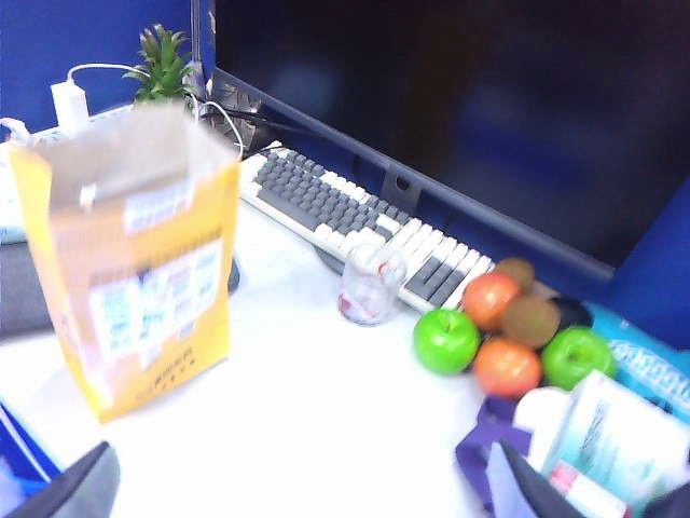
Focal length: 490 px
1. Do you think the spot at pixel (327, 41) or the spot at pixel (189, 248) is closer to the camera?
spot at pixel (189, 248)
2. If you stretched a string from the spot at pixel (250, 335) straight to the spot at pixel (327, 41), how long would it be in cm? Just the number.
38.1
3. What margin of depth does the spot at pixel (409, 243) have over the spot at pixel (638, 358) in cm? Just the number.
13.6
4. So how far is the spot at pixel (535, 179) from the spot at pixel (597, 239) in cm? Just the number.
9.5
5. How far into the scene is the spot at pixel (250, 335), counting from the camera in cm? Just the number.
61.9
6. The spot at pixel (535, 179) — depth in cm? Just the number.
55.4
7. Tell me the distance from the camera to the spot at pixel (597, 239). (Unit: cm) Just the number.
54.8
